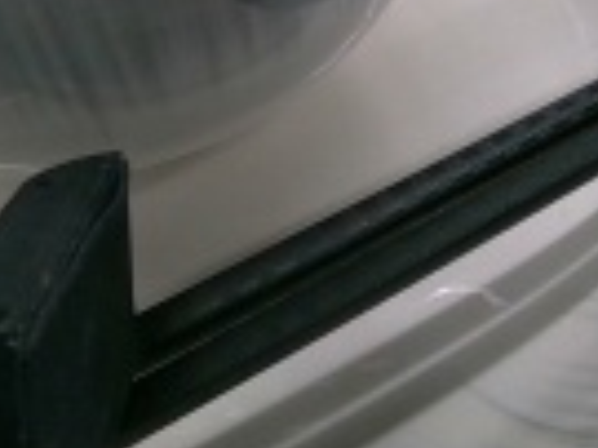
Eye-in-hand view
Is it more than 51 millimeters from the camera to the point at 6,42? Yes
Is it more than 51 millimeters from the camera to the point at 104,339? Yes
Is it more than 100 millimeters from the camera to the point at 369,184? Yes
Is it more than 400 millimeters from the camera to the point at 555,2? No
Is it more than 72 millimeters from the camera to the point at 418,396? Yes
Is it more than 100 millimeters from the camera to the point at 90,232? No
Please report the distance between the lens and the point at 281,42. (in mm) 112
